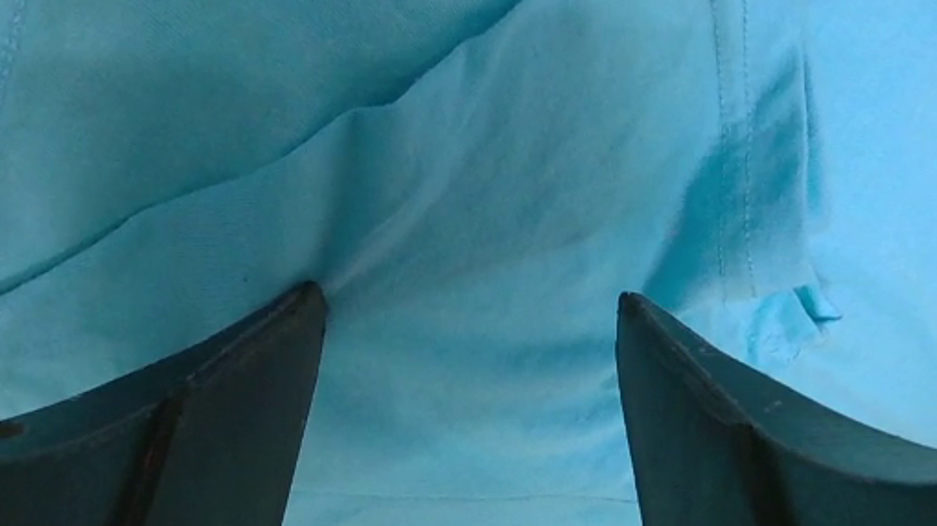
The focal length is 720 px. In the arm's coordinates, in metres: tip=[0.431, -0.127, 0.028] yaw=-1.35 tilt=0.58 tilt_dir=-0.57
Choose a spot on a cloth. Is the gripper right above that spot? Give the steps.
Cloth: pixel (485, 54)
Where the gripper would land: (449, 284)
Error right in the picture ~ 0.010 m
Error up in the picture ~ 0.048 m
Picture right, in the arm's axes = (cos(yaw), sin(yaw)) = (cos(-1.35), sin(-1.35)) = (0.219, -0.976)
Picture up, in the arm's axes = (-sin(yaw), cos(yaw)) = (0.976, 0.219)
Move = error right * picture right + error up * picture up = 0.010 * (0.219, -0.976) + 0.048 * (0.976, 0.219) = (0.049, 0.001) m
Target = tip + move = (0.431, -0.127) + (0.049, 0.001) = (0.480, -0.126) m
Distance to move = sqrt(0.049**2 + 0.001**2) = 0.049 m
Lined up (within 0.02 m)? 0.049 >= 0.02, so no
